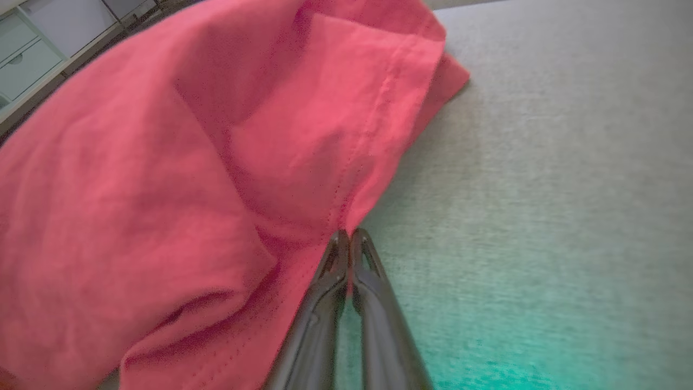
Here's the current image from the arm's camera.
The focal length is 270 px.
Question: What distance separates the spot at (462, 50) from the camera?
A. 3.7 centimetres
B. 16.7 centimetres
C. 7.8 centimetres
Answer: B. 16.7 centimetres

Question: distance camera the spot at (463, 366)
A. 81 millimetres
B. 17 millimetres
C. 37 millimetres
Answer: A. 81 millimetres

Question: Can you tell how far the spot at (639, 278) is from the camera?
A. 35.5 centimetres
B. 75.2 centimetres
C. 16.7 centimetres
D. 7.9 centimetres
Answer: D. 7.9 centimetres

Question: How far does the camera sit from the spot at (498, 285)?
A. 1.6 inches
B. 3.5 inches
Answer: B. 3.5 inches

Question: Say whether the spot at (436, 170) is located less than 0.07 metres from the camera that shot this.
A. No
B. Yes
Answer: A. No

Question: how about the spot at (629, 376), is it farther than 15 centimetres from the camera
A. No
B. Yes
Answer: A. No

